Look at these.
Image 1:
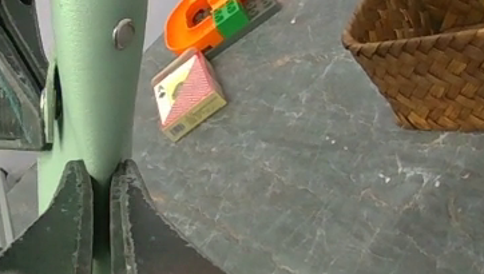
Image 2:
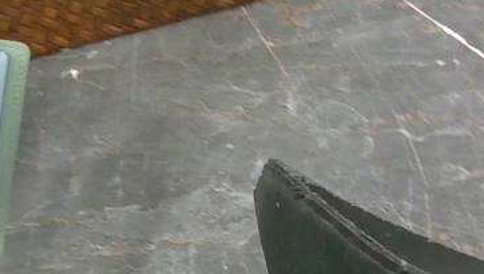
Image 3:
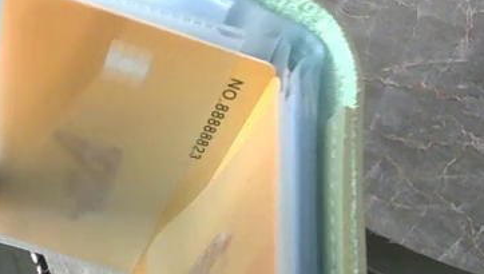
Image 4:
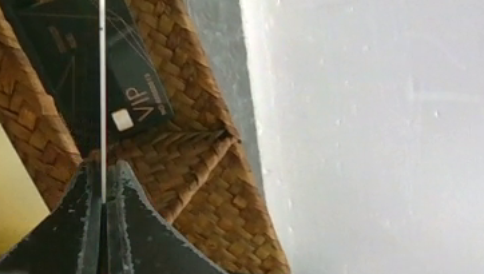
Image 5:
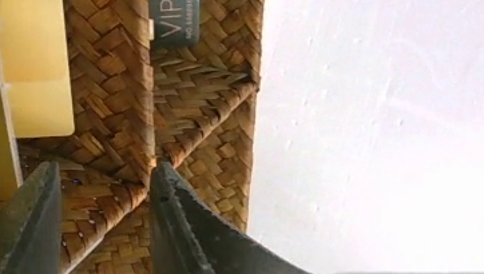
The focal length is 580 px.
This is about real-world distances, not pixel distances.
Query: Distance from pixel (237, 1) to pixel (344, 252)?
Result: 0.261 m
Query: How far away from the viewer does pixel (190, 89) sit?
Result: 0.277 m
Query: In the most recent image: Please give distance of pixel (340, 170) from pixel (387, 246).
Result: 0.063 m
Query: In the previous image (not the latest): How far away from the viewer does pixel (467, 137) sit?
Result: 0.429 m
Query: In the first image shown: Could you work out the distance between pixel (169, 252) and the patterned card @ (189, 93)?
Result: 0.488 m
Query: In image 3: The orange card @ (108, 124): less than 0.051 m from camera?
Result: no
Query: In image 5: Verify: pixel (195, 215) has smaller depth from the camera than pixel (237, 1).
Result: yes
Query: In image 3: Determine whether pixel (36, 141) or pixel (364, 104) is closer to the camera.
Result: pixel (36, 141)
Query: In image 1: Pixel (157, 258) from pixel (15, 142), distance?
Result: 0.131 m
